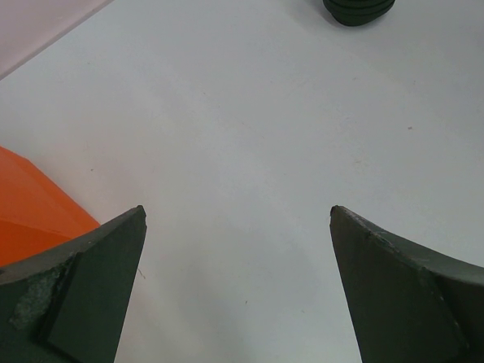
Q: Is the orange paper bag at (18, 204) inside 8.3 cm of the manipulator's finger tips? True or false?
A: False
